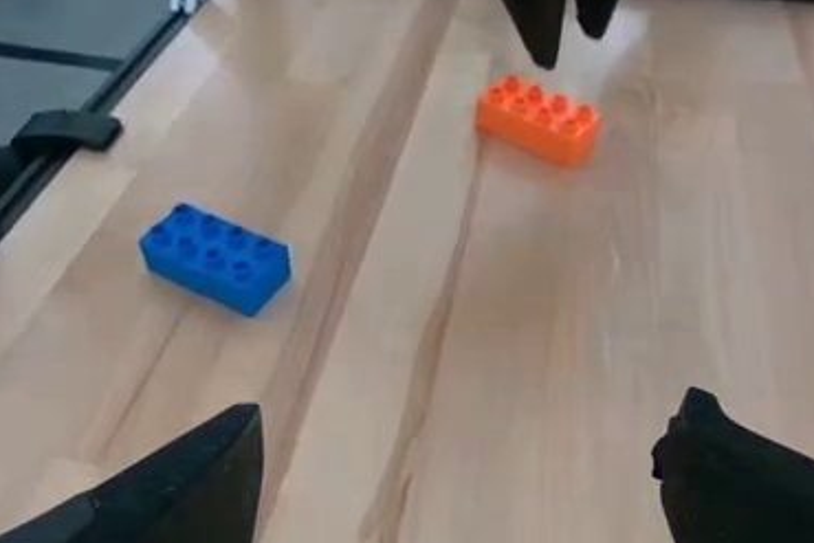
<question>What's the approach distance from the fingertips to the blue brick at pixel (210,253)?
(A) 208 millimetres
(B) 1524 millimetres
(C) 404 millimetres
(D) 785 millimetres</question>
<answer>A</answer>
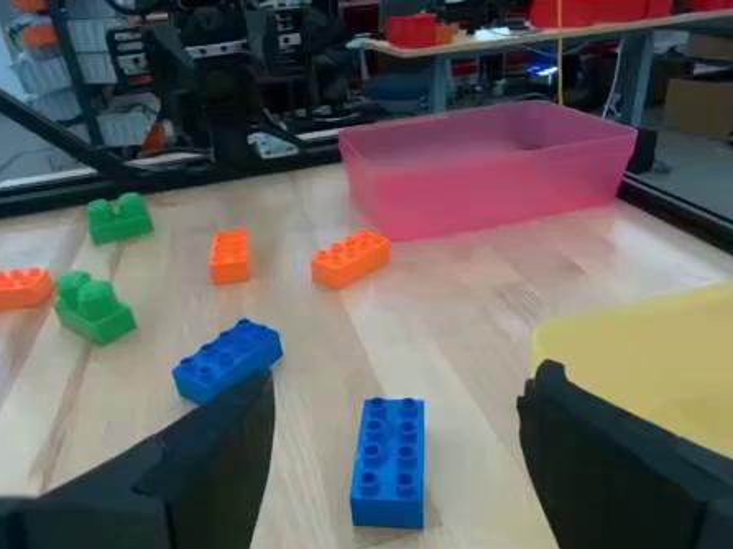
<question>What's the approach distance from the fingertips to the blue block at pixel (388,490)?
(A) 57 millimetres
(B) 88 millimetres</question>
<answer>B</answer>
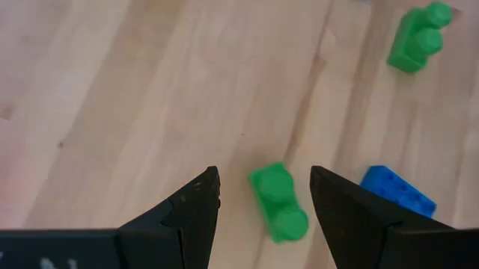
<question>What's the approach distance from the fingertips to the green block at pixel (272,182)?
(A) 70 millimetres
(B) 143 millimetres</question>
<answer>A</answer>
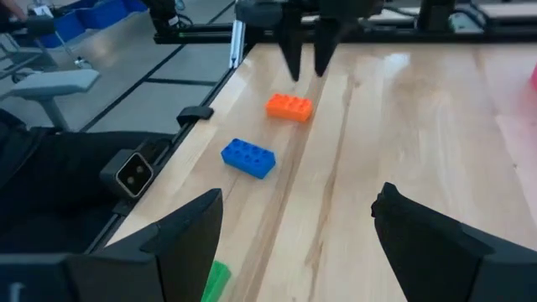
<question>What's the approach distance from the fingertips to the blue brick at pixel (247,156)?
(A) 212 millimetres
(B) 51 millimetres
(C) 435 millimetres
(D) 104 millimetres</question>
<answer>A</answer>
